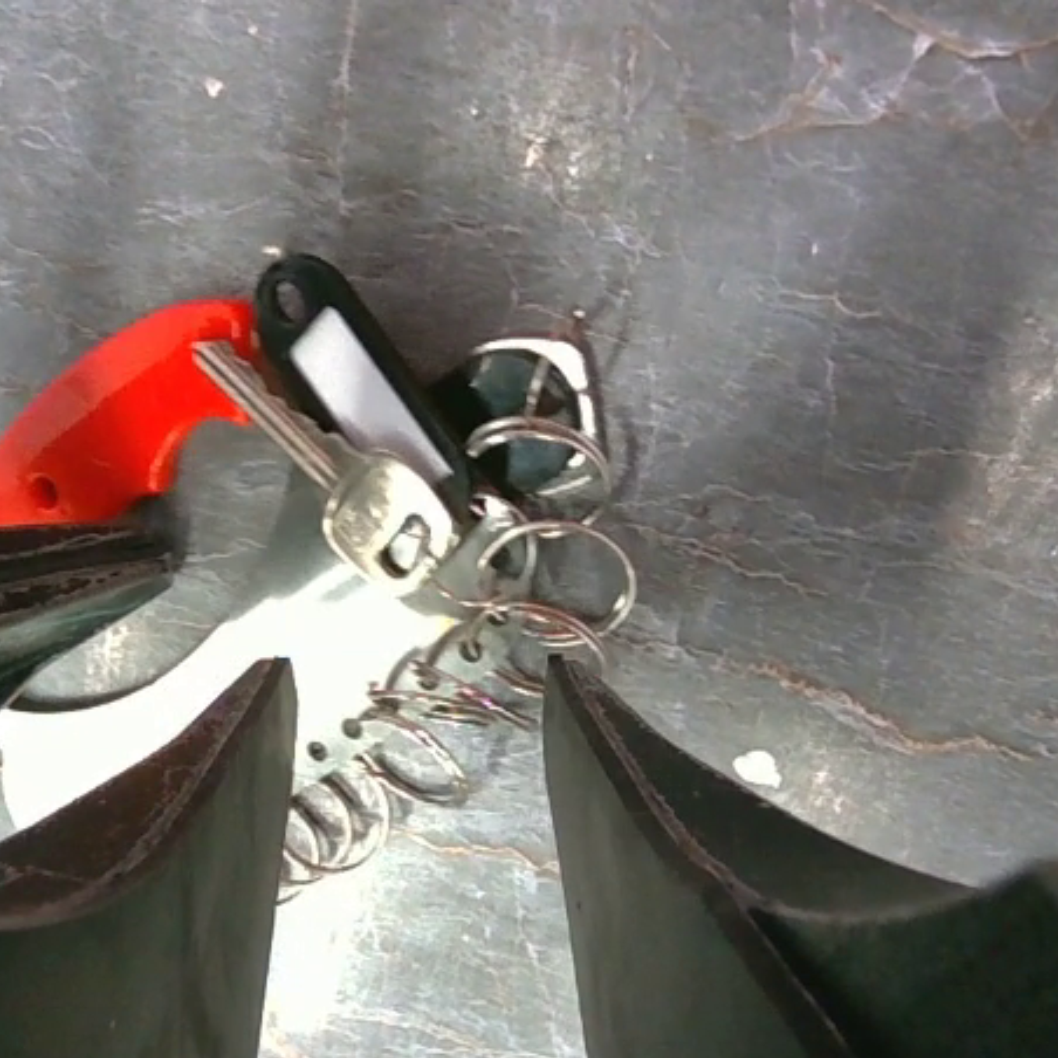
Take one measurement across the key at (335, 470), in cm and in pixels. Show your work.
Real size: about 5.1 cm
Edge pixels: (208, 343), (433, 568)
Size in pixels = sqrt((433 - 208)^2 + (568 - 343)^2) = 318 px
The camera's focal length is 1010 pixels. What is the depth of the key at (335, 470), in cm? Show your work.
Distance = focal length * real size / size in pixels = 1010 * 5.1 / 318 = 16.2 cm
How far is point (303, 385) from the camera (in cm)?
15.5
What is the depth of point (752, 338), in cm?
13.7
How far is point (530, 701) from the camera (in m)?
0.170
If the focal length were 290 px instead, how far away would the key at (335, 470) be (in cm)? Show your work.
Distance = focal length * real size / size in pixels = 290 * 5.1 / 318 = 4.7 cm
